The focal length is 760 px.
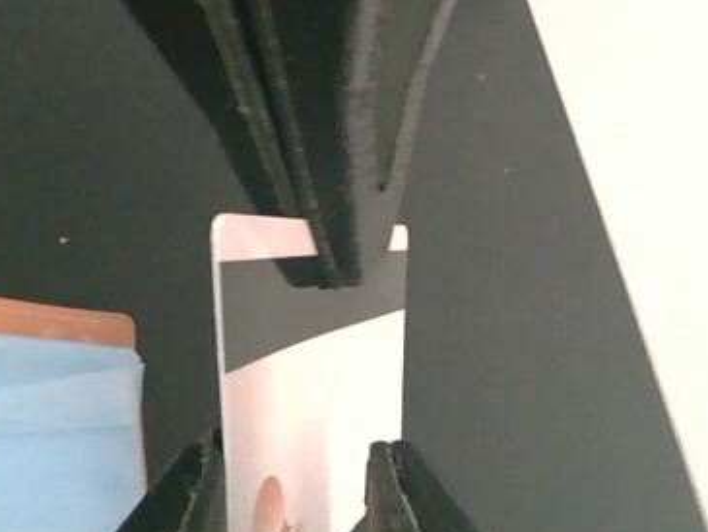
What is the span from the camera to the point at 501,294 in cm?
49.0

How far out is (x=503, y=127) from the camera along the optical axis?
1.983 feet

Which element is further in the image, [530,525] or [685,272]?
[685,272]

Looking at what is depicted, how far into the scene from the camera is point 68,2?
283 millimetres

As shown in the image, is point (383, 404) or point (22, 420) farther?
point (22, 420)

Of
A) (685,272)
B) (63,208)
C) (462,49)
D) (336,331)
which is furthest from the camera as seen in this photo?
(685,272)

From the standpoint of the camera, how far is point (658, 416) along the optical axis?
634 millimetres

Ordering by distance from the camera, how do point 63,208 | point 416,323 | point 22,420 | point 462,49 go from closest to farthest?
point 22,420
point 63,208
point 416,323
point 462,49

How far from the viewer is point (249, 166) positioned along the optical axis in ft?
0.370

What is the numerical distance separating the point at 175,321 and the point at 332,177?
6.93 inches

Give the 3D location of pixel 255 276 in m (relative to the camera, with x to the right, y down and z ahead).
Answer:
(-0.013, 0.001, 0.099)

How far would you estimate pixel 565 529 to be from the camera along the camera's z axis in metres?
0.447

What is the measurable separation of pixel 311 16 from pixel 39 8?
0.722 feet

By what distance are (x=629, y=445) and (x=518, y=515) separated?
0.188m

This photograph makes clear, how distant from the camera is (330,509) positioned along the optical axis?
0.416 ft

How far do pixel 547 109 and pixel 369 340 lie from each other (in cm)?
61.4

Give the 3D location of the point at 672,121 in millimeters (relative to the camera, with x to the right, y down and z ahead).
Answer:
(281, -129, 695)

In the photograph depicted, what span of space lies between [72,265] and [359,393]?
0.467ft

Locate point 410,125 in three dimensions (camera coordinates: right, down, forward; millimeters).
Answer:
(9, -24, 130)

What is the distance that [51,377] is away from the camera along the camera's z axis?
218mm

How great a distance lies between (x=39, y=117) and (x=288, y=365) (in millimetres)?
188

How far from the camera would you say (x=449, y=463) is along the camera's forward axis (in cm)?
37.8

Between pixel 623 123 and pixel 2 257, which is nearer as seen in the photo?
pixel 2 257
